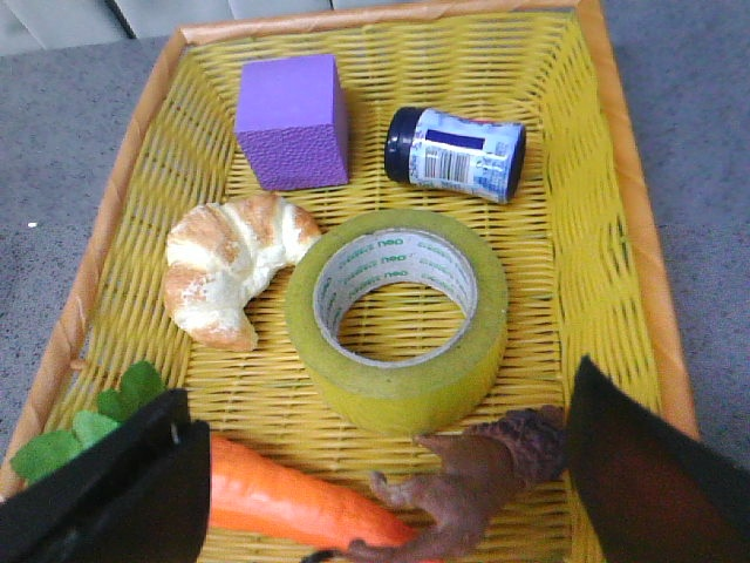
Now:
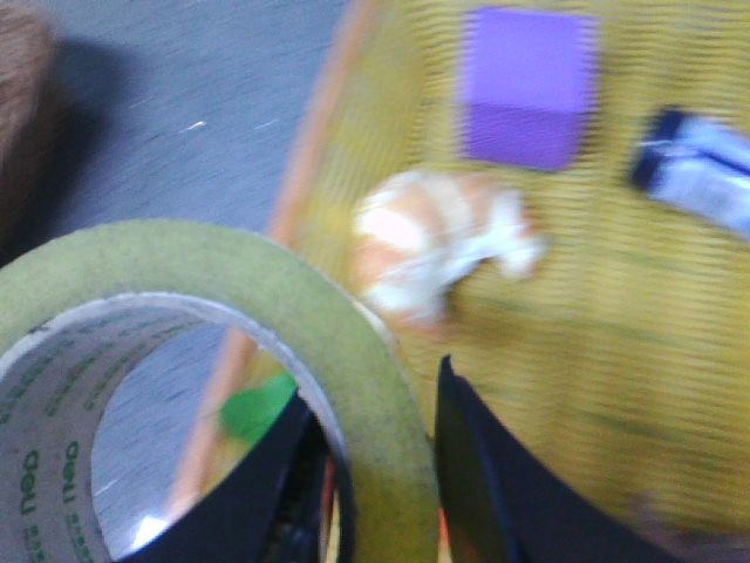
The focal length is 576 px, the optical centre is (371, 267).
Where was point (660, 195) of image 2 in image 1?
[417, 178]
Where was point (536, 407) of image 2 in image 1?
hidden
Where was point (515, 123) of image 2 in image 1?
[282, 145]
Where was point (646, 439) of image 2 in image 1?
hidden
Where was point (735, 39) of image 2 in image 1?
[459, 48]
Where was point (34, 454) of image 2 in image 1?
out of view
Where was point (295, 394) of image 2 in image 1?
on the gripper
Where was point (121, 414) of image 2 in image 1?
out of view
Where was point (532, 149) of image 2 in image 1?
[312, 167]
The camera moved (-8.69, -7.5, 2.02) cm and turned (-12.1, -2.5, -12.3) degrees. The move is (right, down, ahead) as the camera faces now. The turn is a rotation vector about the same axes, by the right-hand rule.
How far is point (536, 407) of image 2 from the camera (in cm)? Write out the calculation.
Match in image 1: hidden, so can't triangulate
Depth by eye ≈ 29.7 cm
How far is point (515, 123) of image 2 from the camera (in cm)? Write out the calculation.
Match in image 1: (282, 145)
Lens distortion: small
Corrected for the turn = (282, 145) rotated by (12.1, 2.5, 12.3) degrees = (345, -3)
Shift in x = 345 − 515 = -170 px
Pixels from centre = 345 − 371 = -26 px
Depth = (focal length × move right − pixels from centre × move ahead) ÷ shift = (576 × (-8.69) − (-26) × 2.02) ÷ (-170) = (-5005.44 − (-52.52)) ÷ (-170) = -4952.92 ÷ (-170) = 29.1 cm
